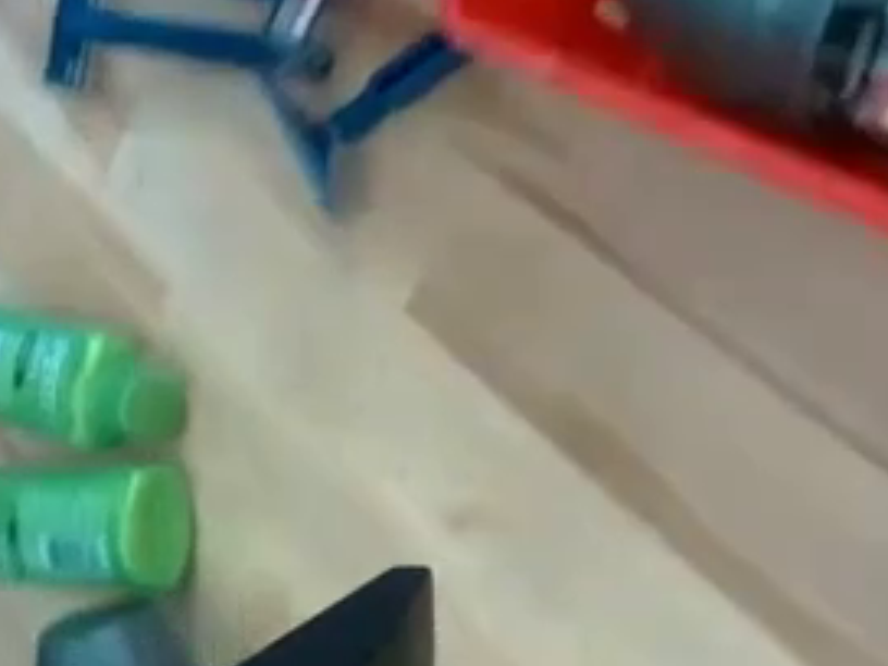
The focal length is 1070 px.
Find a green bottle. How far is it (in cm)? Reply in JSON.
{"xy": [57, 377], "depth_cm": 31.1}
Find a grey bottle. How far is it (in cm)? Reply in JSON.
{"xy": [876, 21], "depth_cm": 18.1}
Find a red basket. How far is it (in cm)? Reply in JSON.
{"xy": [527, 27], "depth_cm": 21.4}
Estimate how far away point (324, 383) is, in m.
0.296
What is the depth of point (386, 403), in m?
0.285
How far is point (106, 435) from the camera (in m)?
0.314
